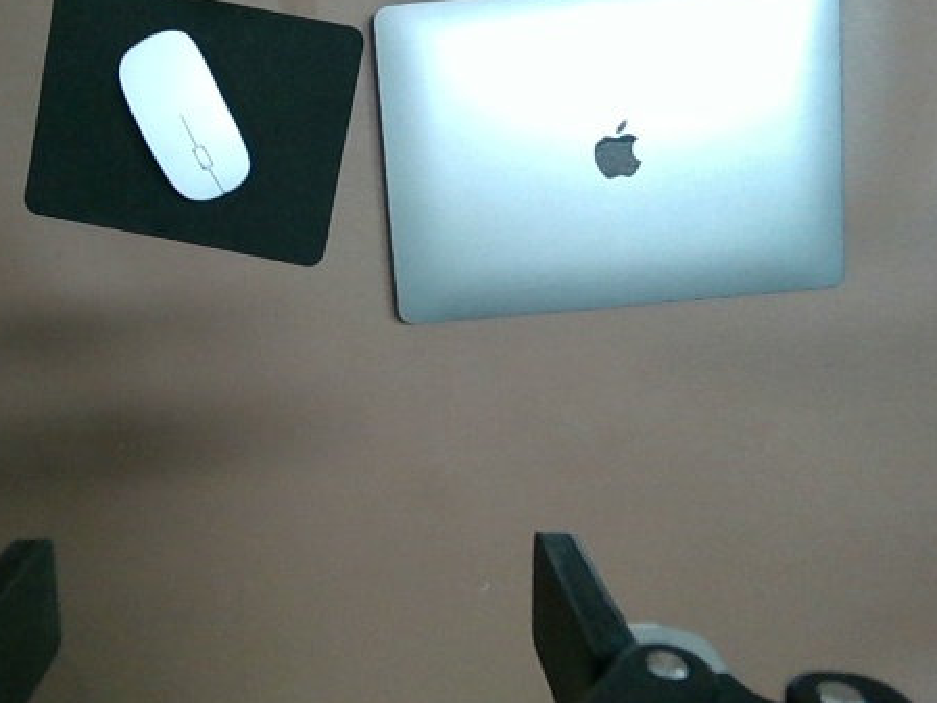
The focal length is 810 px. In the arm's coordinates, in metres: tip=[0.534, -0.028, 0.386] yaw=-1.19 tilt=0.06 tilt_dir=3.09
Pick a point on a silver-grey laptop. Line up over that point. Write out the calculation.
Silver-grey laptop: at (620, 144)
Going straight down, the gripper lands at: (350, 259)
Gap right in the picture ≈ 0.180 m
Gap up in the picture ≈ 0.075 m
Picture right, in the arm's axes = (cos(yaw), sin(yaw)) = (cos(-1.19), sin(-1.19)) = (0.372, -0.928)
Picture up, in the arm's axes = (-sin(yaw), cos(yaw)) = (0.928, 0.372)
Move = gap right * picture right + gap up * picture up = 0.180 * (0.372, -0.928) + 0.075 * (0.928, 0.372) = (0.137, -0.139) m
Target = tip + move = (0.534, -0.028) + (0.137, -0.139) = (0.671, -0.167) m
Distance to move = sqrt(0.137^2 + (-0.139)^2) = 0.195 m
Lined up to begin with (within 0.02 m)? 0.195 >= 0.02, so no
